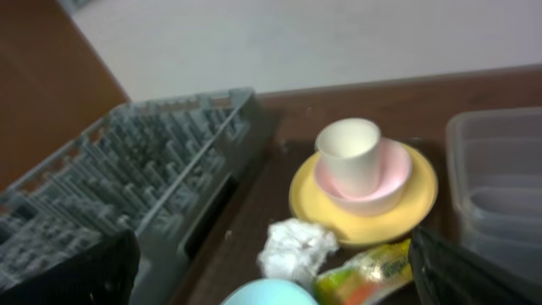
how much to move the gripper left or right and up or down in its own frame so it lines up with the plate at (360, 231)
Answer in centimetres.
Right 10.9 cm, down 15.2 cm.

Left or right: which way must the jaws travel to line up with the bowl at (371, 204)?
Right.

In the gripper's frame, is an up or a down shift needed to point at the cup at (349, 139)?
Down.

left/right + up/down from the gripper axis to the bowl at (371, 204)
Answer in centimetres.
Right 11.7 cm, down 11.5 cm.

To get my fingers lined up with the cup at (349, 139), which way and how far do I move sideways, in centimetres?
Right 10.2 cm.

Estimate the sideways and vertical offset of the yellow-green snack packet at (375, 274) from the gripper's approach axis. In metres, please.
Right 0.110 m, down 0.161 m.

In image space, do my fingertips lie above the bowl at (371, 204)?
No.

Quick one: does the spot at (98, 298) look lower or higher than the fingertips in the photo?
Lower.

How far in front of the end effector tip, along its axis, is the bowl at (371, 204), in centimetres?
19.0 cm.

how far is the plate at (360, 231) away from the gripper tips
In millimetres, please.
265 mm.

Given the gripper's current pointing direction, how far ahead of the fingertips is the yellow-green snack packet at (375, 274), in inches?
5.2 in.

